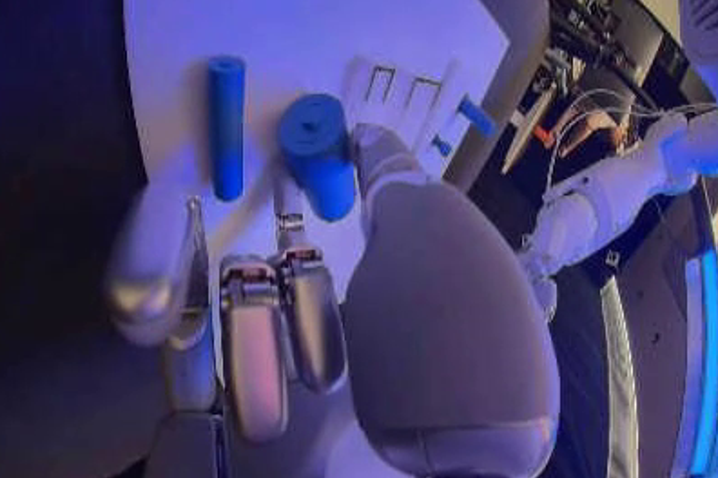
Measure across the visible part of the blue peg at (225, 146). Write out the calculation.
Real size ≈ 5.1 cm
Endpoints: (225, 57), (225, 201)
Size in pixels = 201 - 57 = 144 px
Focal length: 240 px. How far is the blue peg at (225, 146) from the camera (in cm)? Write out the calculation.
Distance from the camera = focal length · real size / size in pixels = 240 · 5.1 / 144 = 8.5 cm
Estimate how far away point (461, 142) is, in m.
0.358
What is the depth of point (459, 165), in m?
0.439
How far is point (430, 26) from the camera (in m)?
0.146
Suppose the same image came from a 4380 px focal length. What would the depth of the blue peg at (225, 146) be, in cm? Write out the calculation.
Distance from the camera = focal length · real size / size in pixels = 4380 · 5.1 / 144 = 155.1 cm
